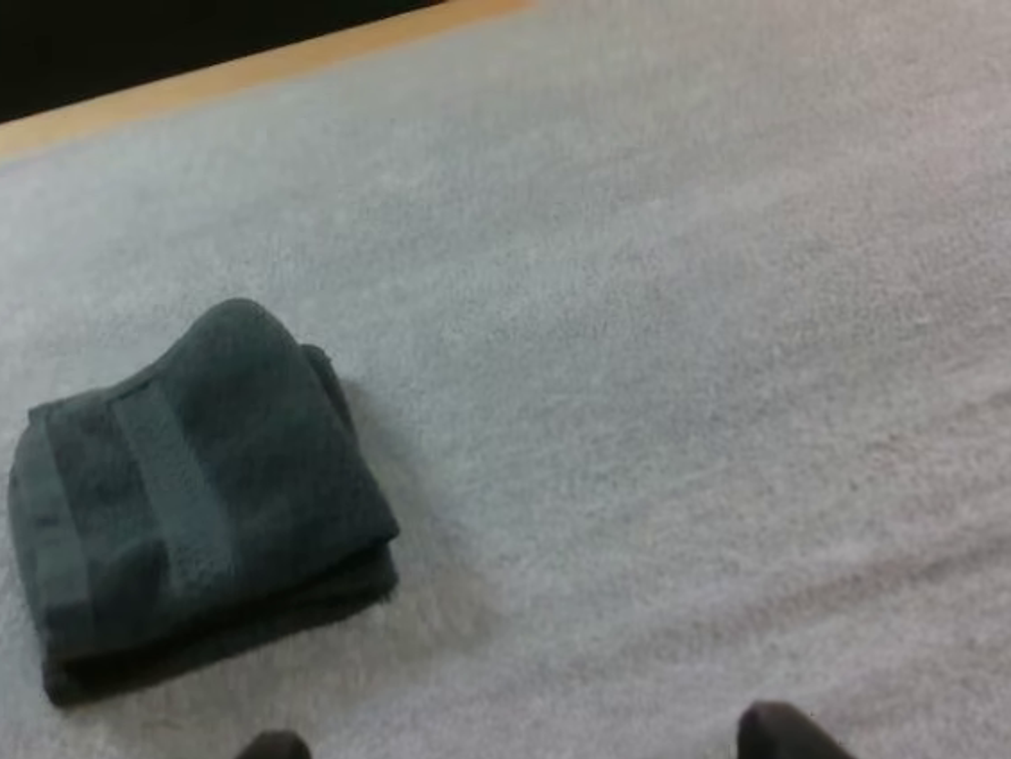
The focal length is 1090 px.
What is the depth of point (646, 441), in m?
0.450
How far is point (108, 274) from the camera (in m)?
0.568
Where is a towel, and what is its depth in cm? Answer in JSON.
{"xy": [201, 518], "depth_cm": 42.3}
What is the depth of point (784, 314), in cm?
48.6
